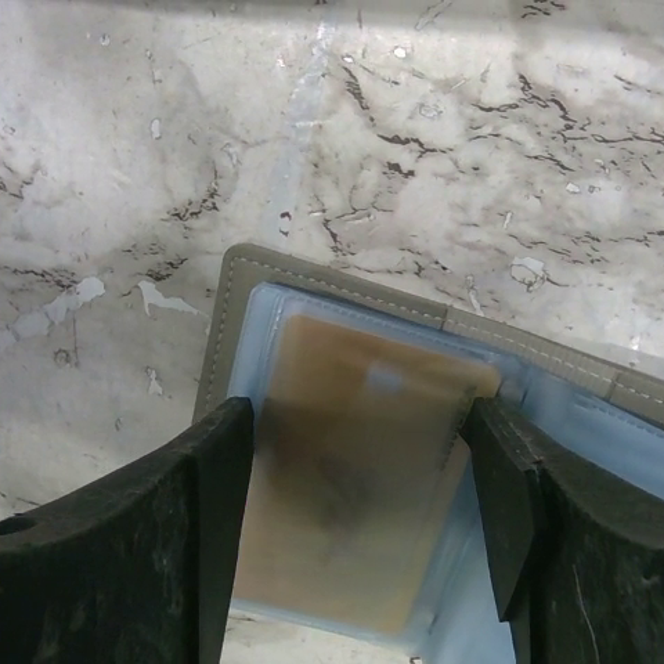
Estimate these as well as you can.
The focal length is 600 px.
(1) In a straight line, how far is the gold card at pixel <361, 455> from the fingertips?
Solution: 14 millimetres
